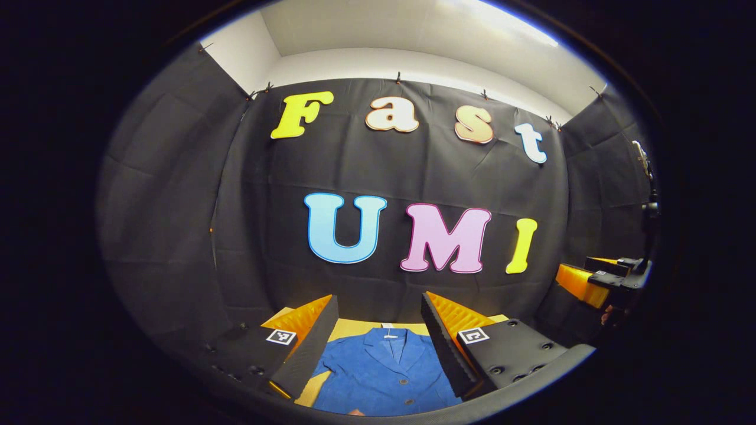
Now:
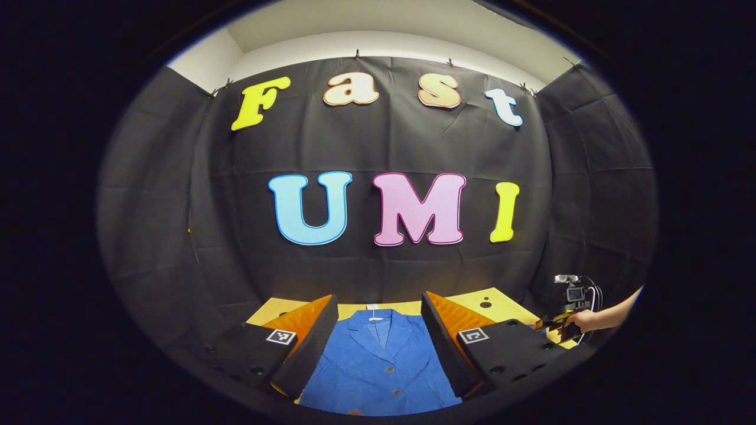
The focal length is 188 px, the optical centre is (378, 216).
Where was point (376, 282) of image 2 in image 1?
[395, 303]
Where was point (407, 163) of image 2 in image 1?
[439, 195]
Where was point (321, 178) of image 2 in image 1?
[357, 201]
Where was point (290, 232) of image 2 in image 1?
[320, 249]
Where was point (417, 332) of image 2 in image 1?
[429, 349]
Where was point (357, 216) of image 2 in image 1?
[386, 240]
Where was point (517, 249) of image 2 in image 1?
[528, 281]
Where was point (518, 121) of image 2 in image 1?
[543, 158]
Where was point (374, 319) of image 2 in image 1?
[389, 336]
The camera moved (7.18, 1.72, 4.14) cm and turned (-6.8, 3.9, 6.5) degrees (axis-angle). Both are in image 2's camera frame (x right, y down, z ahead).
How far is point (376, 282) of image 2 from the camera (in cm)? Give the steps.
Same point in image 1: (395, 303)
Lens distortion: too large to triangulate
Depth by eye ≈ 73.7 cm
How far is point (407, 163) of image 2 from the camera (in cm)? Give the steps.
Same point in image 1: (439, 195)
Lens distortion: too large to triangulate
Depth by eye ≈ 65.8 cm
